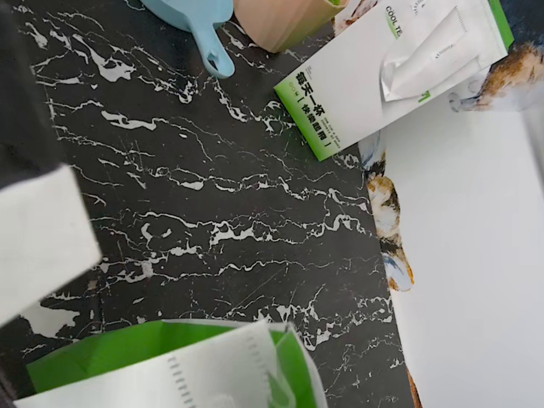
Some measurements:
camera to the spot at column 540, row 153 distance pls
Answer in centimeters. ~47.3 cm
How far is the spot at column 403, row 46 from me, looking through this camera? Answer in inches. ~16.8 in
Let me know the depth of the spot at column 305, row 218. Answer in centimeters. ~50.4 cm
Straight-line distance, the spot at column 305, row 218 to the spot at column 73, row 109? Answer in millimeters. ~279 mm
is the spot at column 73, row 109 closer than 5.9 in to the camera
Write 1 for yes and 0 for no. 0
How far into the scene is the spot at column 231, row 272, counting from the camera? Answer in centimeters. ~40.6 cm
